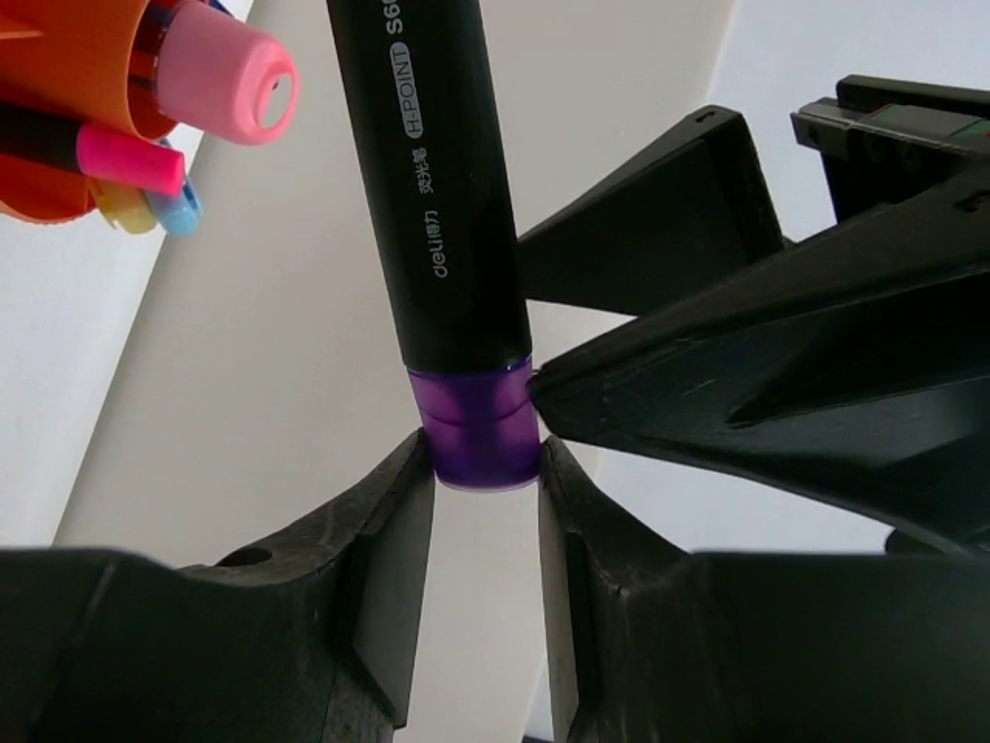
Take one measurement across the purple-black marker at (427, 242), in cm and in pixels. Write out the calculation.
Physical span ≈ 2.6 cm
Edges: (379, 252), (512, 226)
Span in the image = sqrt((512 - 379)^2 + (252 - 226)^2) = 136 px
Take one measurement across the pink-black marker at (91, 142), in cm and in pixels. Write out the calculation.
Physical span ≈ 1.9 cm
Edges: (83, 173), (96, 125)
Span in the image = sqrt((96 - 83)^2 + (173 - 125)^2) = 50 px
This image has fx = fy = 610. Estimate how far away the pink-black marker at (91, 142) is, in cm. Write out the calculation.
Depth = focal length * physical span / span in the image = 610 * 1.9 / 50 = 23.2 cm
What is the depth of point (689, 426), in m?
0.111
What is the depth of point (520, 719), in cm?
70.2
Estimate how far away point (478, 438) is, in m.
0.130
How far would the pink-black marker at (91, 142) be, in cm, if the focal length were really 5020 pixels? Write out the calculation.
Depth = focal length * physical span / span in the image = 5020 * 1.9 / 50 = 190.8 cm
